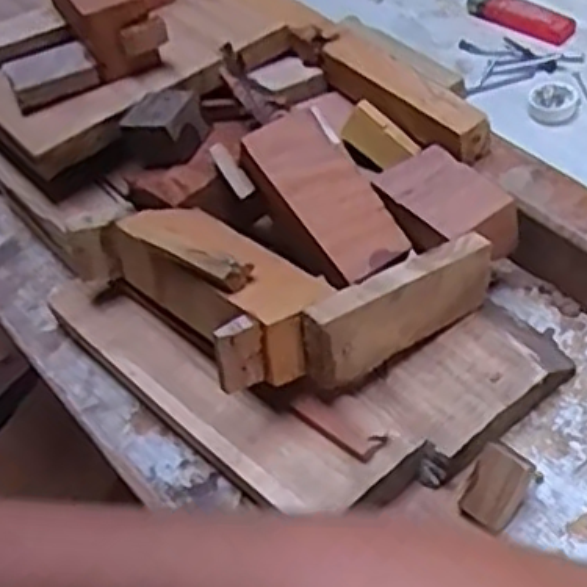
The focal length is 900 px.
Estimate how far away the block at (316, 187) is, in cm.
43.8
